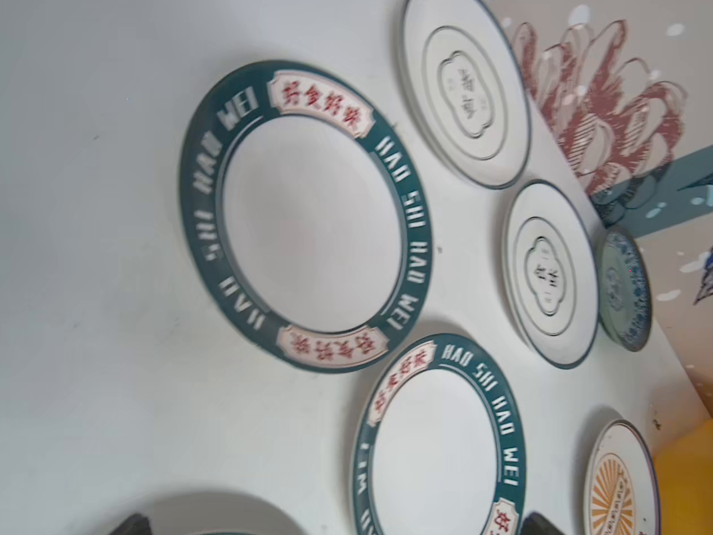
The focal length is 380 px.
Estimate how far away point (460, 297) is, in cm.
32.4
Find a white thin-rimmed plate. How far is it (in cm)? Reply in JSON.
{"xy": [550, 268], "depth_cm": 40.1}
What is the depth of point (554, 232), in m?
0.415
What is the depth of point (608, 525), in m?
0.410
